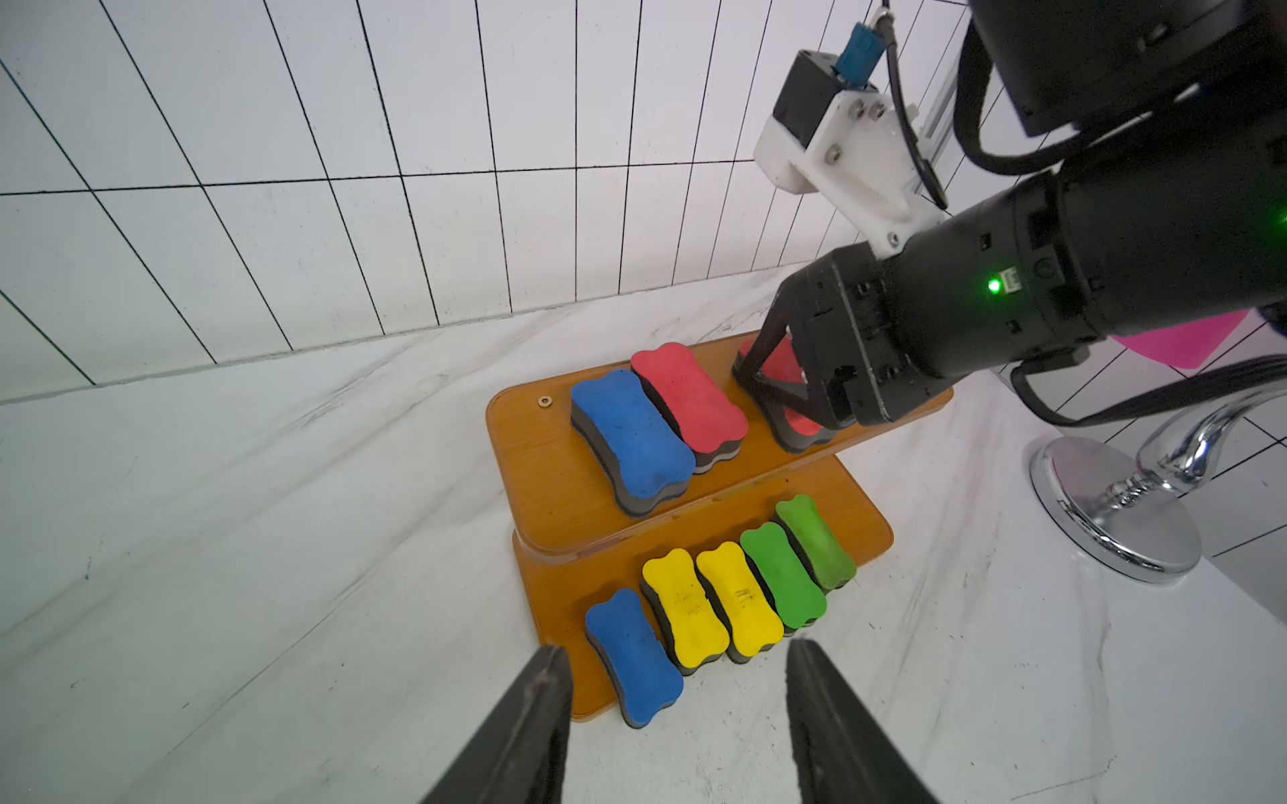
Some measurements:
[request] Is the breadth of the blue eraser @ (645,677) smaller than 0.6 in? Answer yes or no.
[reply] No
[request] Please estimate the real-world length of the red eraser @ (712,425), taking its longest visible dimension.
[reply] 2.7 in
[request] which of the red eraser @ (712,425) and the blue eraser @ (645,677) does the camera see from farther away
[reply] The blue eraser
